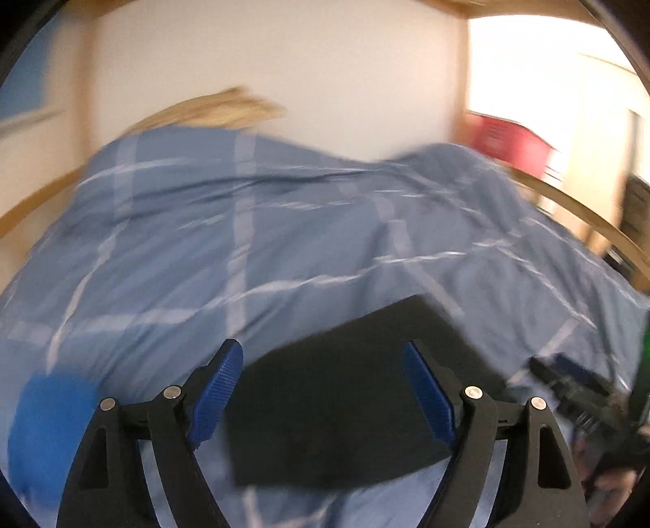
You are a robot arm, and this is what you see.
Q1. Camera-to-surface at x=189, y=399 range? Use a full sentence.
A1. From the lens, the surface at x=189, y=399 is about 6.5 centimetres away.

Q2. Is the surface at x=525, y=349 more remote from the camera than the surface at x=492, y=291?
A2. No

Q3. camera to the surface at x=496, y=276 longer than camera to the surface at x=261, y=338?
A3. Yes

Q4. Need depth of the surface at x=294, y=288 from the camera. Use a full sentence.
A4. The camera sees the surface at x=294, y=288 at a depth of 35.7 centimetres.

